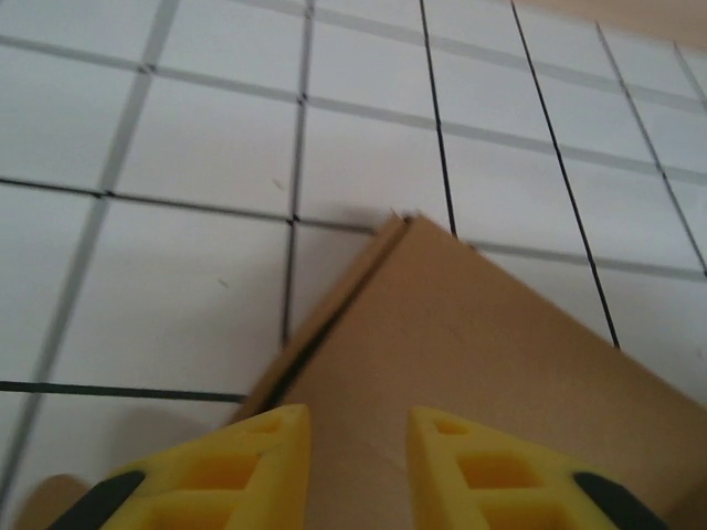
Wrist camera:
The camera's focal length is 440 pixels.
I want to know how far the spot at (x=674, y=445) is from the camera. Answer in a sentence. The distance between the lens and the spot at (x=674, y=445) is 18.8 centimetres.
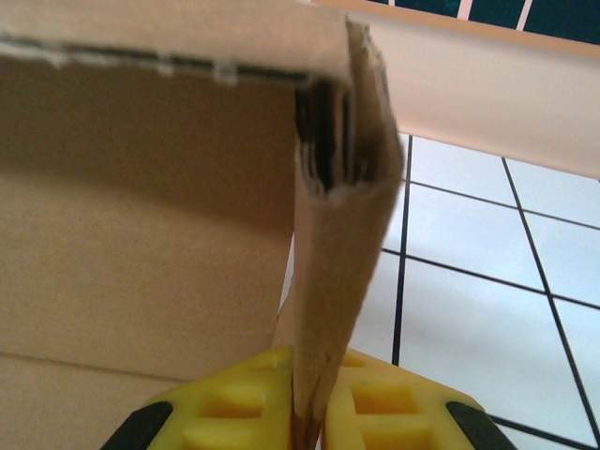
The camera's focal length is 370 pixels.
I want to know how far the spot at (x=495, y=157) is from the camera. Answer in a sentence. The distance between the lens and the spot at (x=495, y=157) is 39.2 centimetres.
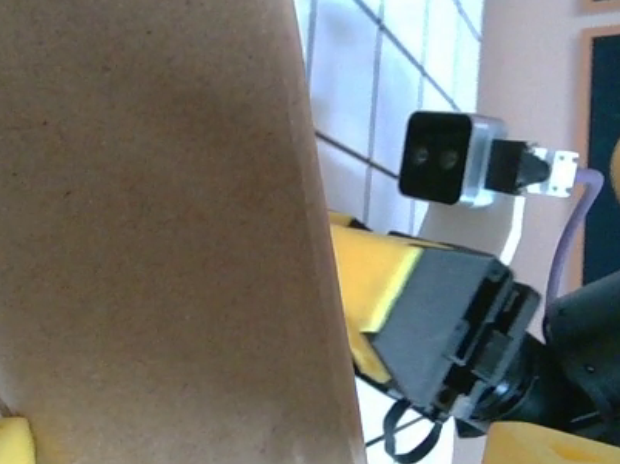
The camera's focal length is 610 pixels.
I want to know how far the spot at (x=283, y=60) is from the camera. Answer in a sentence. The distance between the lens and the spot at (x=283, y=60) is 8.6 centimetres.
